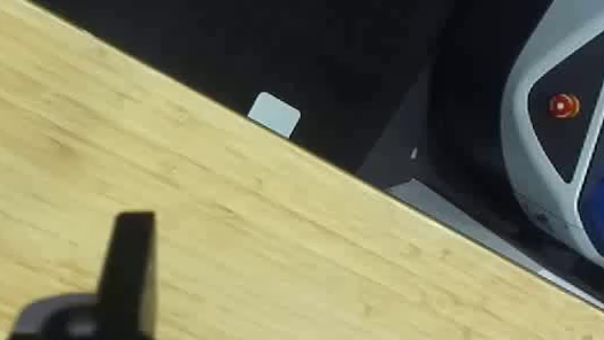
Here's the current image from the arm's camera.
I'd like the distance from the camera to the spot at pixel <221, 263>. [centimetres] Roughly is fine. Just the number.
43
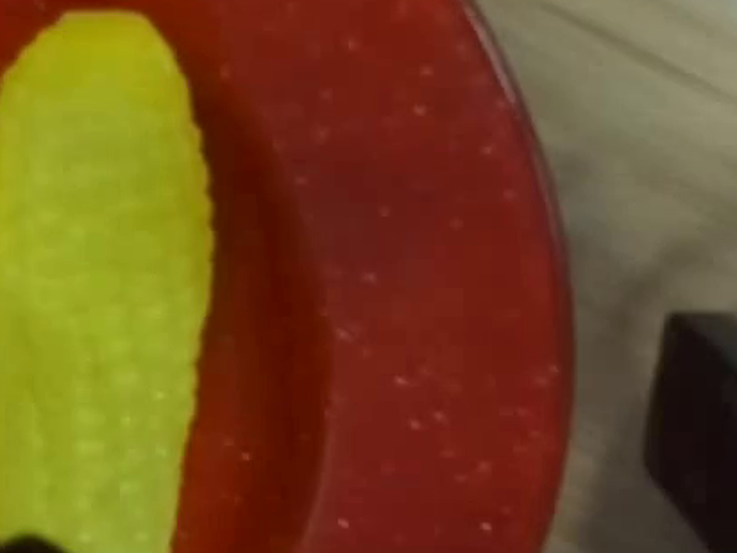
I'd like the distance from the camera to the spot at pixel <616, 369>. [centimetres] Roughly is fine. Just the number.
24
